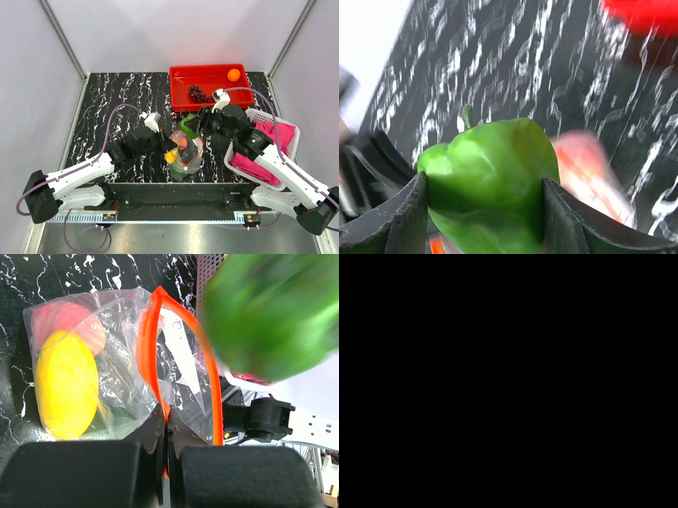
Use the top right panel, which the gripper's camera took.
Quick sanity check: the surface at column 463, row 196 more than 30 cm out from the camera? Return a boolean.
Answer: False
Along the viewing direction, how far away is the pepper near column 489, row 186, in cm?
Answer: The camera sees the pepper near column 489, row 186 at a depth of 12.4 cm.
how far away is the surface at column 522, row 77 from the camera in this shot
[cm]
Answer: In camera coordinates, the surface at column 522, row 77 has a depth of 48.3 cm.
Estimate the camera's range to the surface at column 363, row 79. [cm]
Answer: The distance between the lens and the surface at column 363, row 79 is 72.1 cm.
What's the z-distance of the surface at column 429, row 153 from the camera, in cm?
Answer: The surface at column 429, row 153 appears at a camera distance of 14.3 cm.
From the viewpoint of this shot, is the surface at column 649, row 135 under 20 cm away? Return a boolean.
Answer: False
